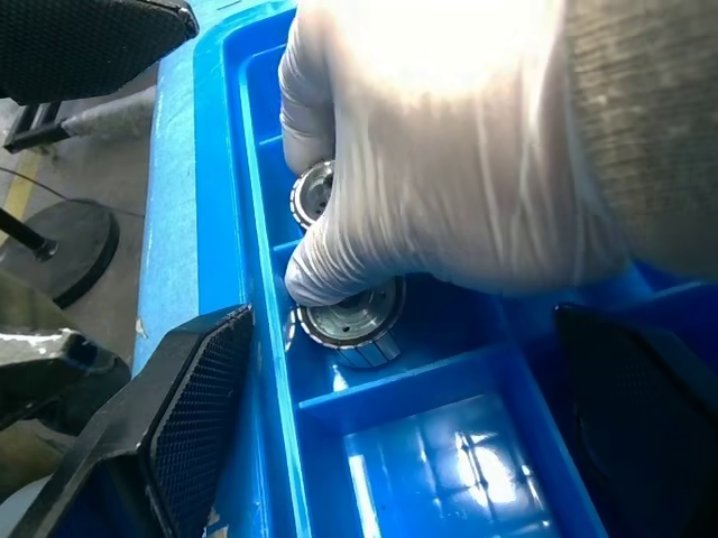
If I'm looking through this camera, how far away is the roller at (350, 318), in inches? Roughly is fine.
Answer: Approximately 5 in.
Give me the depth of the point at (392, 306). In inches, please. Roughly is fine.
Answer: 5 in or so.
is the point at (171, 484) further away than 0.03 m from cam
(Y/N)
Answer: Y
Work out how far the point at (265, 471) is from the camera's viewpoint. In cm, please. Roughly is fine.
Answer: 9 cm, roughly.
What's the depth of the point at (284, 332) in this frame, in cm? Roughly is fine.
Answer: Roughly 12 cm from the viewpoint.
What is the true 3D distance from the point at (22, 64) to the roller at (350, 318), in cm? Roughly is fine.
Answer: It's about 9 cm.
